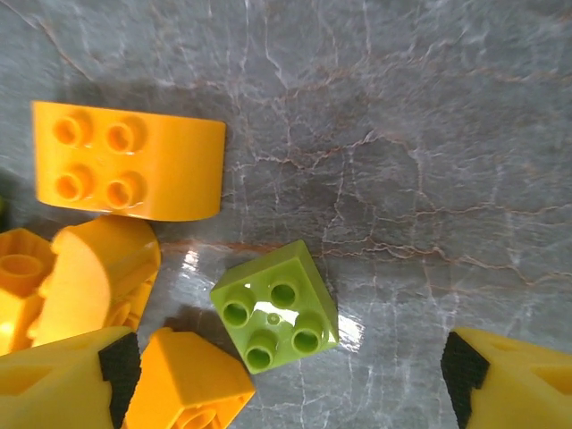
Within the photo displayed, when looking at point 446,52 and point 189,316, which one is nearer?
point 446,52

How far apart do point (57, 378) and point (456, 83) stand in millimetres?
124

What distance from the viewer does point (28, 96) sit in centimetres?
12.2

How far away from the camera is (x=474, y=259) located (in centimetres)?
11.6

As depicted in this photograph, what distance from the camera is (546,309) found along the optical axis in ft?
0.384

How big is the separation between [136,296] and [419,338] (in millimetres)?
103

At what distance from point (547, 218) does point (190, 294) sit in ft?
0.410

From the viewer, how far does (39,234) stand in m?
0.133

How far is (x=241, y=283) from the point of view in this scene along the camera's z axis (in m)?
0.108

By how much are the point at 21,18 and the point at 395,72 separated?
125mm

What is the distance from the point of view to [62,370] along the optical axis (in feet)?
0.220

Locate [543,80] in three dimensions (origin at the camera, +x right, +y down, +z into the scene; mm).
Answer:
(76, -39, 103)

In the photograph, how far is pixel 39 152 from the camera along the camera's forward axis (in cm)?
10.8

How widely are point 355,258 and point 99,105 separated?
4.06 inches

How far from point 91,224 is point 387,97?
0.099 meters

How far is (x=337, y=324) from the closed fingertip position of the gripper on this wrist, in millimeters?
27

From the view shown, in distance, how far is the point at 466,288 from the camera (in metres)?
0.119

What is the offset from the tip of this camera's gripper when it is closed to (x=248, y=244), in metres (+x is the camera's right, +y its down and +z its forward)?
(-0.015, -0.024, 0.031)

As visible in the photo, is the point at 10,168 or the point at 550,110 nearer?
the point at 550,110

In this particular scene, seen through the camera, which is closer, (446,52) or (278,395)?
(446,52)

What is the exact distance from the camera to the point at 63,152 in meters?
0.105

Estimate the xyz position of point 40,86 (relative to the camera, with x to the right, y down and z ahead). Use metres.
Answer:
(-0.087, -0.044, 0.121)

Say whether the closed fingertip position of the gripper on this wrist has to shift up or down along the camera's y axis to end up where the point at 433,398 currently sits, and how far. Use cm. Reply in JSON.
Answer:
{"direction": "down", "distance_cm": 3.4}

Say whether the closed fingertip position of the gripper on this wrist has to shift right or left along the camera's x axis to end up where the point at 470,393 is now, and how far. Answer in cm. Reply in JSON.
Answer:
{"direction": "right", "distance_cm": 4.2}

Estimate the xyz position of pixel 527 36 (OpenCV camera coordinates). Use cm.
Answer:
(7.0, -5.1, 10.1)
